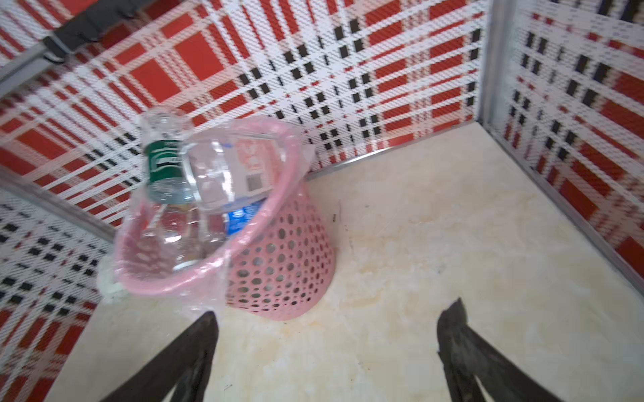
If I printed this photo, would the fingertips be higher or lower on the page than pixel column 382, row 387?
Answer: Higher
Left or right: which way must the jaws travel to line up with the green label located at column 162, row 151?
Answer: left
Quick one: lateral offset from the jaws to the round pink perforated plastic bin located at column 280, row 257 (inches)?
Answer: 2.2 left
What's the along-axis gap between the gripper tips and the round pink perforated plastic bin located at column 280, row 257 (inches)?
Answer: 6.2
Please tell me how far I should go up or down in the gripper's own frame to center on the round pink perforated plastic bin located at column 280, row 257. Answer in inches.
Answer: 3.9 down
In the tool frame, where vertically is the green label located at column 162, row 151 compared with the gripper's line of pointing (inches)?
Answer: 0.6 up
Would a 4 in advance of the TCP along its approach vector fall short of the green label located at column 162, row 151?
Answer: Yes
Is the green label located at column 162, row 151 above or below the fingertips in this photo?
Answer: Above
